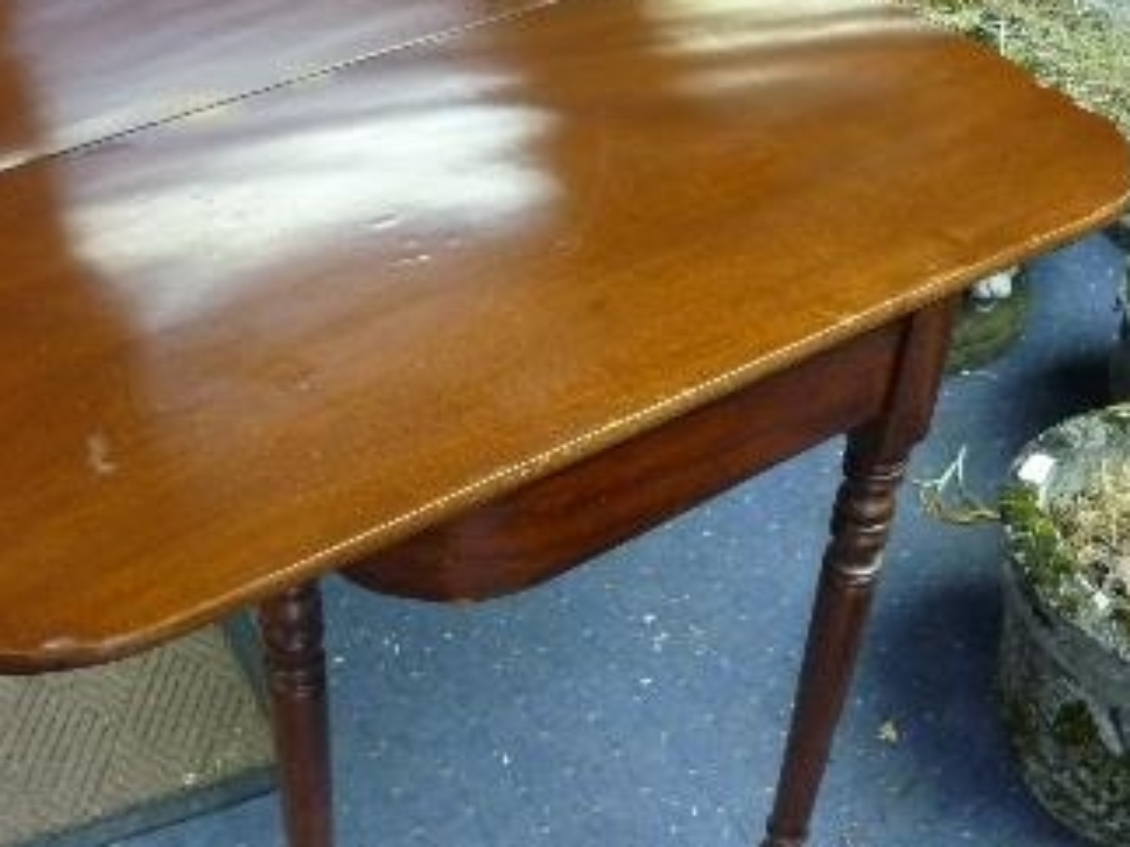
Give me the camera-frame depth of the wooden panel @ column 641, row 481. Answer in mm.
Around 1725 mm.
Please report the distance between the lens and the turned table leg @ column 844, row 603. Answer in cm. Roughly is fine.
Around 193 cm.
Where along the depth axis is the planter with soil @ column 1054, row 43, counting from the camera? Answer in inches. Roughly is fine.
Around 108 in.
